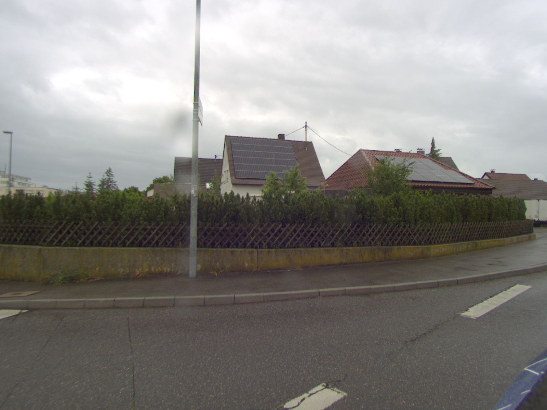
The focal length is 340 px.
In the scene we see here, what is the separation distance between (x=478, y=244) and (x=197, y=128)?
939cm

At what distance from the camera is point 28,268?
768 cm

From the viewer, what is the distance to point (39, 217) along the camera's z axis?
8.13 meters

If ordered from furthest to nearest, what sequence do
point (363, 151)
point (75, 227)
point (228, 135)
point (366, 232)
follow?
point (228, 135) → point (363, 151) → point (366, 232) → point (75, 227)

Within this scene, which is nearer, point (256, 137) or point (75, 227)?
point (75, 227)

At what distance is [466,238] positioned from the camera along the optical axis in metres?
11.3

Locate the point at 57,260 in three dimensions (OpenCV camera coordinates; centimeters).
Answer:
(-494, 122, 761)

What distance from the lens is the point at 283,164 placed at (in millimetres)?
32733

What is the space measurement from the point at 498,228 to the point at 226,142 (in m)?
25.9

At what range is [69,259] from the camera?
7616 mm

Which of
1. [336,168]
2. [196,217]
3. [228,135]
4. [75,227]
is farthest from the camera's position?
[228,135]

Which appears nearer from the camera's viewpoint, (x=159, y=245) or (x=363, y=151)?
(x=159, y=245)

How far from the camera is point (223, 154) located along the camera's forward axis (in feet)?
114

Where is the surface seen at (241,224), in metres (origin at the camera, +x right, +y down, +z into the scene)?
(-0.74, 0.44, 7.86)

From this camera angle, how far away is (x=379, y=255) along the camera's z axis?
8890mm

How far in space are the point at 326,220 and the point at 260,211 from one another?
1.81m

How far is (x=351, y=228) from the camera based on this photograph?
8.68m

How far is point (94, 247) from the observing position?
25.1 feet

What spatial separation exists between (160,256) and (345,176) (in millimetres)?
16668

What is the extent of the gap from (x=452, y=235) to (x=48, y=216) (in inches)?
438

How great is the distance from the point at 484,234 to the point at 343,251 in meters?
6.37

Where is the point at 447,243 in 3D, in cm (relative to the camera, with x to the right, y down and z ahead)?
(492, 104, 980)
